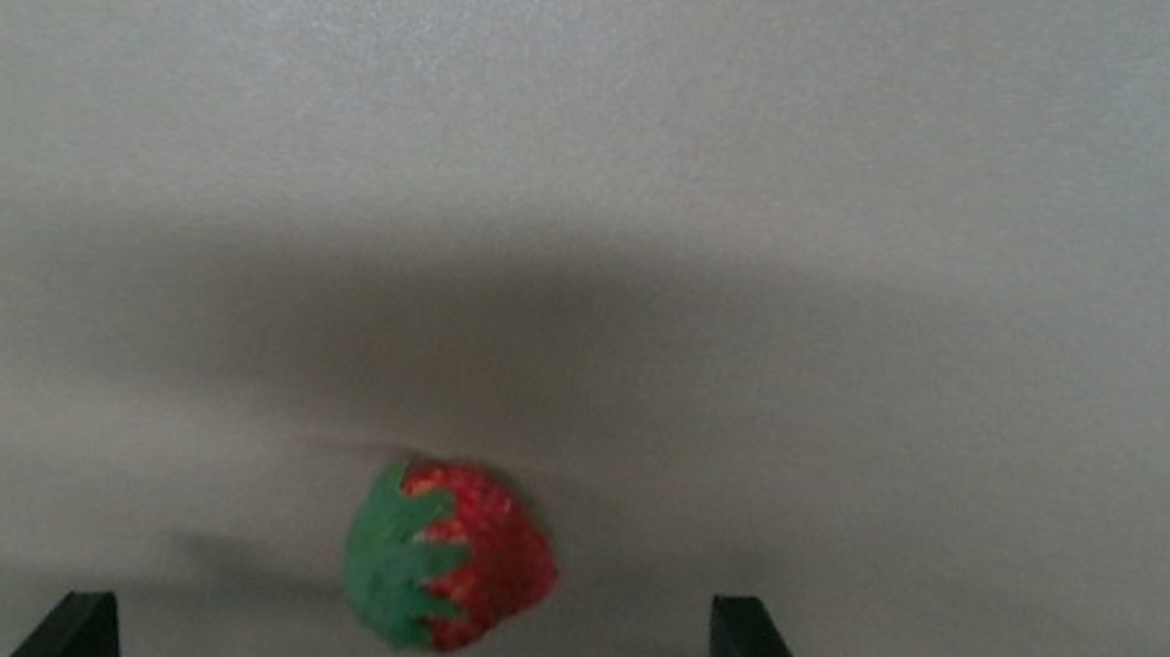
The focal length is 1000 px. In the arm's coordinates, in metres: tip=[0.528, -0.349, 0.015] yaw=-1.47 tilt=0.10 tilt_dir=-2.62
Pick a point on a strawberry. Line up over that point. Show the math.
Strawberry: at (447, 555)
Spot straight below the gripper: (417, 618)
Error right in the picture ≈ 0.005 m
Error up in the picture ≈ 0.011 m
Picture right, in the arm's axes = (cos(yaw), sin(yaw)) = (cos(-1.47), sin(-1.47)) = (0.101, -0.995)
Picture up, in the arm's axes = (-sin(yaw), cos(yaw)) = (0.995, 0.101)
Move = error right × picture right + error up × picture up = 0.005 × (0.101, -0.995) + 0.011 × (0.995, 0.101) = (0.011, -0.004) m
Goal = tip + move = (0.528, -0.349) + (0.011, -0.004) = (0.539, -0.353) m
Length of the move = √(0.011² + (-0.004)²) = 0.012 m
Lined up before the move (within 0.02 m)? 0.012 < 0.02, so yes
